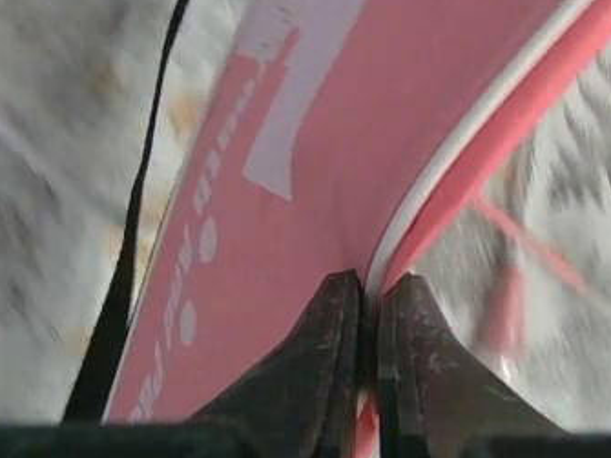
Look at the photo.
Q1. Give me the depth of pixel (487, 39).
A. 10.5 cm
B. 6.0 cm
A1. A. 10.5 cm

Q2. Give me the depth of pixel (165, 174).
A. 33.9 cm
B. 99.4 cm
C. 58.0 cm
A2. A. 33.9 cm

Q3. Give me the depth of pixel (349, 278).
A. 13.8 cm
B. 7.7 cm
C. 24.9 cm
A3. A. 13.8 cm

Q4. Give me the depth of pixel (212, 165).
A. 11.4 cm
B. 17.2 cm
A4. B. 17.2 cm

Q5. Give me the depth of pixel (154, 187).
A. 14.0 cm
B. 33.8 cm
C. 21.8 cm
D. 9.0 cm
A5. B. 33.8 cm

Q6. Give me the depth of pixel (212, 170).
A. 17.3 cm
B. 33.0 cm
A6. A. 17.3 cm

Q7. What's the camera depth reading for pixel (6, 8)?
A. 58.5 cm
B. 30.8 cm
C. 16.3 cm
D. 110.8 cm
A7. B. 30.8 cm

